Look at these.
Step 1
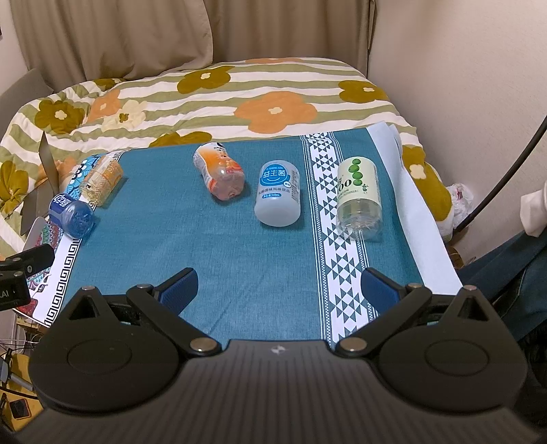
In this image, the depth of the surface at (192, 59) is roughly 1218 mm.
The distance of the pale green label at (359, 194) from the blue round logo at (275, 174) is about 114 mm.
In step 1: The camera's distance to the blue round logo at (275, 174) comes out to 338 mm.
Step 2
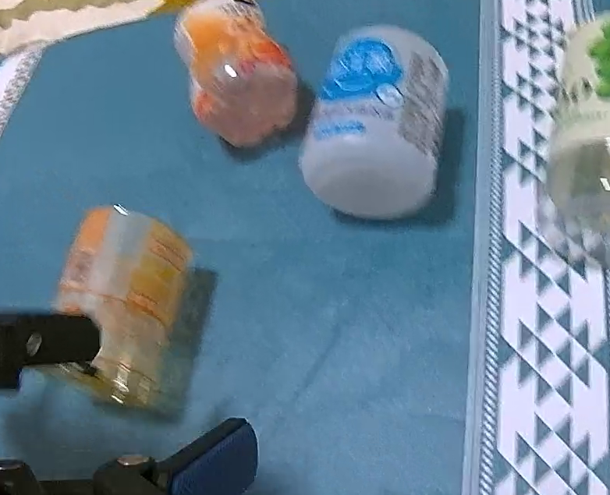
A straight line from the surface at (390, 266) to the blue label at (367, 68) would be 92 mm long.
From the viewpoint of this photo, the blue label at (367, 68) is 254 mm away.
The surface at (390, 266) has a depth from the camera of 270 mm.
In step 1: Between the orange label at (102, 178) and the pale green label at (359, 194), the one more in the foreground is the pale green label.
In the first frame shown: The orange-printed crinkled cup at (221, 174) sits 351 mm from the camera.
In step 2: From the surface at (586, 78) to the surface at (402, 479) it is 188 mm.
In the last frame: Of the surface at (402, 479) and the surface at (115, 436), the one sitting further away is the surface at (115, 436).
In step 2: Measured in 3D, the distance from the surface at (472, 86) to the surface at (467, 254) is 107 mm.
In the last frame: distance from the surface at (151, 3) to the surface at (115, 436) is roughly 748 mm
